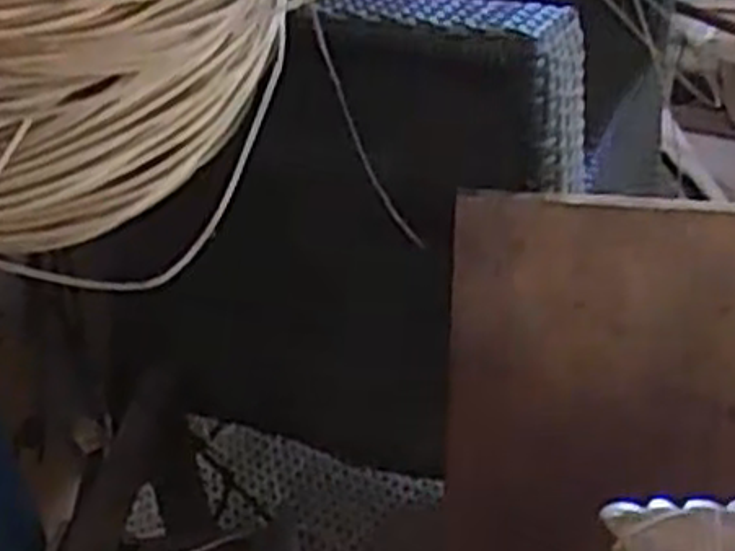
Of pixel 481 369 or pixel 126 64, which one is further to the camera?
pixel 481 369

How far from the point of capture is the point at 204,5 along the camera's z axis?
62.7 cm

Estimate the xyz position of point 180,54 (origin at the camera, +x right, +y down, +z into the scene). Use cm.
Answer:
(-10.3, -12.2, 65.3)

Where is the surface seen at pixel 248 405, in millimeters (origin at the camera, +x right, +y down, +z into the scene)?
(-115, 125, 1163)

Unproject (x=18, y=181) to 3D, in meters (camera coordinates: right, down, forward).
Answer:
(-0.197, -0.054, 0.682)

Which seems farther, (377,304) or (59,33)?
(377,304)

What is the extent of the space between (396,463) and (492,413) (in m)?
0.194

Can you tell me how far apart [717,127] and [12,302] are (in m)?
1.341

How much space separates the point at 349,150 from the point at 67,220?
0.288 meters

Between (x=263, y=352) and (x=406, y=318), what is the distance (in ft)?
0.521

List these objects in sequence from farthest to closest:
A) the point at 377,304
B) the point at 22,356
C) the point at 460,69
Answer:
the point at 22,356
the point at 377,304
the point at 460,69

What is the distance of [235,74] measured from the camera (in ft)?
2.402

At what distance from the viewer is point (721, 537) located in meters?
0.420

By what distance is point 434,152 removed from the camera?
0.891 m

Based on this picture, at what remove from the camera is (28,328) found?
3.834 ft

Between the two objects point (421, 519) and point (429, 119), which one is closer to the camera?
point (429, 119)

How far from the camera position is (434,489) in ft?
3.649

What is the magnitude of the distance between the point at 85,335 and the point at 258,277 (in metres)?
0.206

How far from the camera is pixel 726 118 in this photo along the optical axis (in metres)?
2.029

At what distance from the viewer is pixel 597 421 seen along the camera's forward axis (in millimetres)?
930

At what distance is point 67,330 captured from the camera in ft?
3.836

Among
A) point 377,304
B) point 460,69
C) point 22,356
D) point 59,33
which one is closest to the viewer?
point 59,33

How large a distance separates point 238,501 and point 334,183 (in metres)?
0.377
